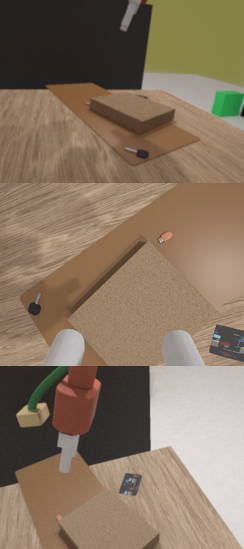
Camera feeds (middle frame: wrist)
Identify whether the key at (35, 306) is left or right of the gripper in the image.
Left.
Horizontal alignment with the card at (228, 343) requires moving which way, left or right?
Right.
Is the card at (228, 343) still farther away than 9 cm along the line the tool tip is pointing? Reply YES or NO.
YES.
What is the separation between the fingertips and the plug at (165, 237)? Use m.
Approximately 0.256 m.
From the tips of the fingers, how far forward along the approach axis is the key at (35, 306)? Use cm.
Approximately 23.7 cm.
